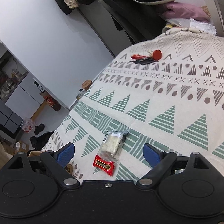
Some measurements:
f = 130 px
**Question:** How far is it from the red snack packet located at [104, 165] over to the red tag located at [157, 54]?
Options: 0.192 metres | 1.973 metres | 0.418 metres | 0.908 metres
**Answer:** 0.418 metres

**Question:** Tell me the distance from the viewpoint to the red tag located at [157, 54].
Options: 0.247 metres | 0.434 metres | 1.343 metres | 0.763 metres
**Answer:** 0.434 metres

**Question:** I'm trying to figure out how much farther back pixel [9, 56] is than the red snack packet located at [104, 165]. Any idea?
Options: 1.659 metres | 2.378 metres
**Answer:** 1.659 metres

